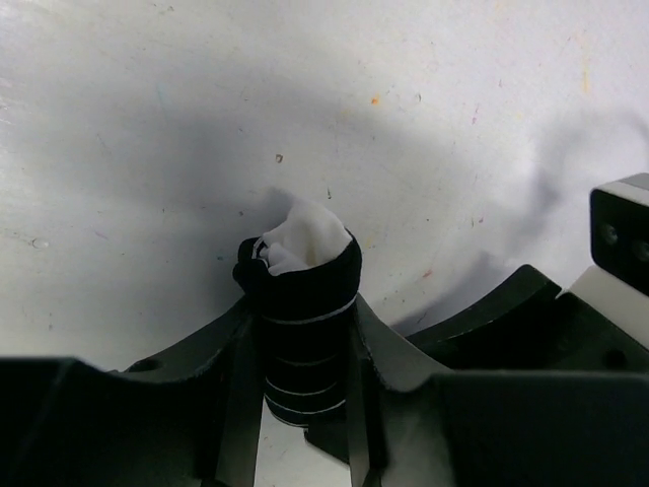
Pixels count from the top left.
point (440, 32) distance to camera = 15 cm
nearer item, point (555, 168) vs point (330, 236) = Point (330, 236)
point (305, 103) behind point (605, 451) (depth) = 10 cm
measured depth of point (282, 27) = 12 cm
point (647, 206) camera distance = 15 cm
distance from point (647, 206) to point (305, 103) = 14 cm
